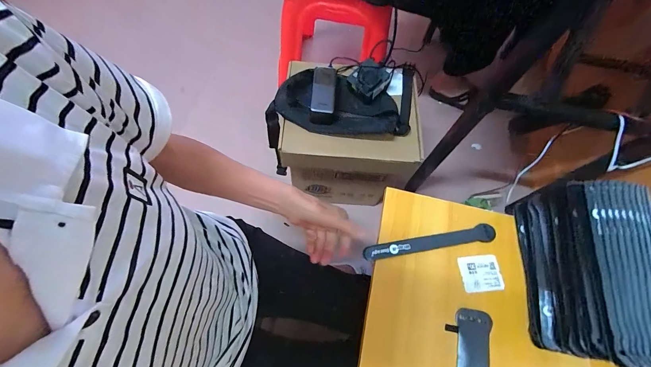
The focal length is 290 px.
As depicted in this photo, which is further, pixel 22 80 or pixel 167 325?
pixel 167 325

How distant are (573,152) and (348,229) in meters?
0.617

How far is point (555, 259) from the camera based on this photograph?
38.9 cm

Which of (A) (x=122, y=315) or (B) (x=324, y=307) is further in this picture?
(B) (x=324, y=307)

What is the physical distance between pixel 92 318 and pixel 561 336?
0.477 meters

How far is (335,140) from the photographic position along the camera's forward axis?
0.675 metres

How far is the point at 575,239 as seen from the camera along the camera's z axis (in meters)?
0.369

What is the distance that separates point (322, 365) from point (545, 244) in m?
0.393

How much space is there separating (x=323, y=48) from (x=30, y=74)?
4.574ft

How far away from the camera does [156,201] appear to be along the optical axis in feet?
0.824

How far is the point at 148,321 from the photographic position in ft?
0.759

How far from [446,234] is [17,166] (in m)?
0.458

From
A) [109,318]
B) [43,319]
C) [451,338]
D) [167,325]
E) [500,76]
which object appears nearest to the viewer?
[43,319]

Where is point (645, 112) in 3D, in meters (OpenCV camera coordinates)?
(0.605, -0.133, 0.553)

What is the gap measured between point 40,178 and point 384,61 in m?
0.679

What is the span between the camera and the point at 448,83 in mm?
1141

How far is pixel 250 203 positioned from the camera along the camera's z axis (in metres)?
0.415

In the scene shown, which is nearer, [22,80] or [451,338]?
[22,80]

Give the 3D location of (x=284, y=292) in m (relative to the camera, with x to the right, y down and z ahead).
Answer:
(-0.078, 0.208, 0.558)

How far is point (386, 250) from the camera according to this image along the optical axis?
0.426m

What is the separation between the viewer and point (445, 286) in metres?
0.420

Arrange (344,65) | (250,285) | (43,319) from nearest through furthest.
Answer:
(43,319), (250,285), (344,65)

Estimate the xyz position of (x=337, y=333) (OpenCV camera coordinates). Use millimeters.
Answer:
(22, 269, 524)
